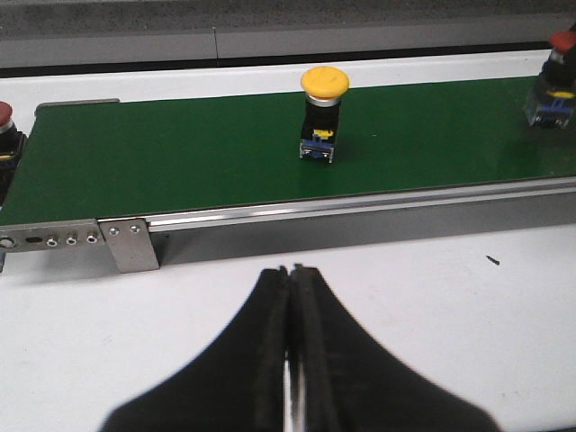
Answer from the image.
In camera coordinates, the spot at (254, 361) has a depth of seven centimetres.
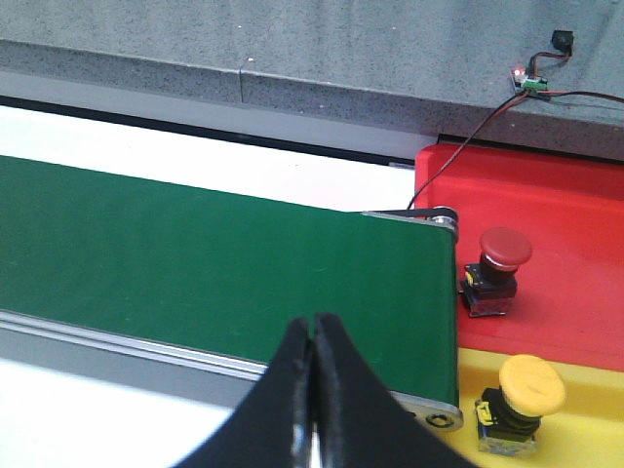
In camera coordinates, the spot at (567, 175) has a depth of fifty-two centimetres.
